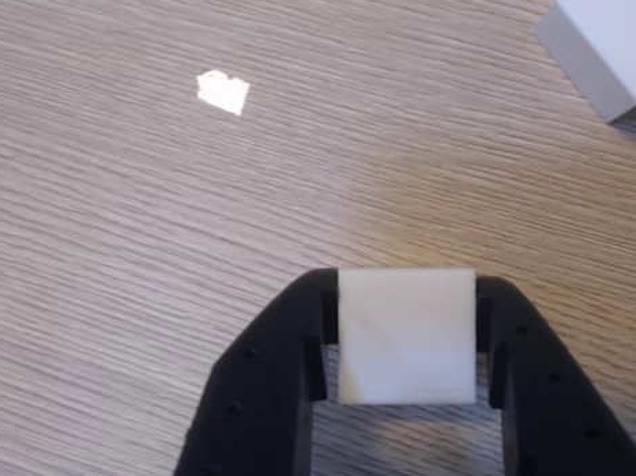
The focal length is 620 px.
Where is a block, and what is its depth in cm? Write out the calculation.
Location: (405, 336)
Edge pixels: (338, 336), (475, 336)
Size in pixels = 475 - 338 = 137 px
Physical size ≈ 2.7 cm
Depth = focal length × physical size / size in pixels = 620 × 2.7 / 137 = 12.2 cm
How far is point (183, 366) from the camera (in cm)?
13.7
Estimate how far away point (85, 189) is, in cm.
14.3
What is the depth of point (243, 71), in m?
0.150
